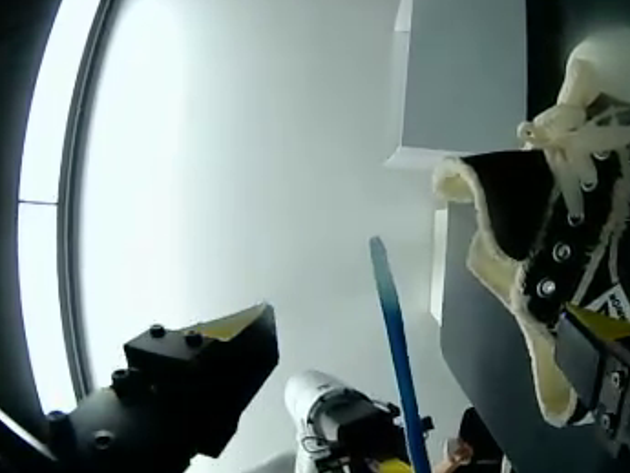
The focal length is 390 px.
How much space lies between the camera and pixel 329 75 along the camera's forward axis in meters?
1.56

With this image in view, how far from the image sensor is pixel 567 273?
0.509 ft

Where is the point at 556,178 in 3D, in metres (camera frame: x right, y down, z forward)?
(0.116, -0.026, 0.158)

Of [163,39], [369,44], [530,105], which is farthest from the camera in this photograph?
[163,39]

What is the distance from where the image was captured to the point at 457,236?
0.66 meters

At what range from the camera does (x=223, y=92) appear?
5.338 feet

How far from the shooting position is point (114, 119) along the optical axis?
1726 mm

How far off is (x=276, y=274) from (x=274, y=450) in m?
0.90

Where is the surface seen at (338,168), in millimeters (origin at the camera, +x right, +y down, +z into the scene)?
(97, -281, 1589)

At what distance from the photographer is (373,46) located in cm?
152.2

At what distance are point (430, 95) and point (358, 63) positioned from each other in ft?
4.30

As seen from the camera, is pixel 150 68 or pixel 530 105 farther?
pixel 150 68

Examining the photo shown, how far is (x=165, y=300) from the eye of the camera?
174.6cm

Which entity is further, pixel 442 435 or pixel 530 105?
pixel 442 435

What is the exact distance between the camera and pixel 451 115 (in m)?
0.37

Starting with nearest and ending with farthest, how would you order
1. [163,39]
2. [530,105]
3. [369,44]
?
[530,105] < [369,44] < [163,39]

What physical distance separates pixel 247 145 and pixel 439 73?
1.35m

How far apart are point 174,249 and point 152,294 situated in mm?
270

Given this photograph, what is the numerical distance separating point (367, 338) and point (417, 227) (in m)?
0.54

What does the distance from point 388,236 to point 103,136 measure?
1.52 meters

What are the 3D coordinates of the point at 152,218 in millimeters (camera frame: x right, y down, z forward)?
(-782, -59, 1721)

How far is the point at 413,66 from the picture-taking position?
36.9 cm

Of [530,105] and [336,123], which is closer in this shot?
[530,105]
